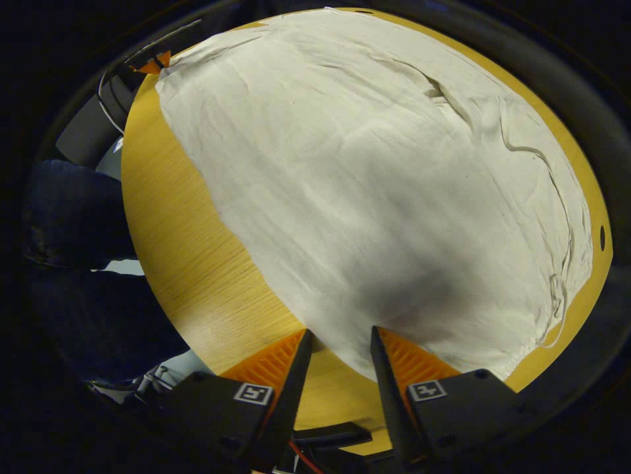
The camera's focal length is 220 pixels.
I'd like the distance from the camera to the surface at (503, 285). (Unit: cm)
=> about 10.6 cm
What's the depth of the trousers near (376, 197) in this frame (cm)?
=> about 12.6 cm
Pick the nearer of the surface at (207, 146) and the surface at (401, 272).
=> the surface at (401, 272)
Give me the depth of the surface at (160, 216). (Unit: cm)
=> about 15.7 cm
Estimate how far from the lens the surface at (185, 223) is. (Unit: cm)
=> about 15.2 cm
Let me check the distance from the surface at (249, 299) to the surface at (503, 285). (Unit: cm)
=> about 19.2 cm
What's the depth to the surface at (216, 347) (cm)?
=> about 14.6 cm
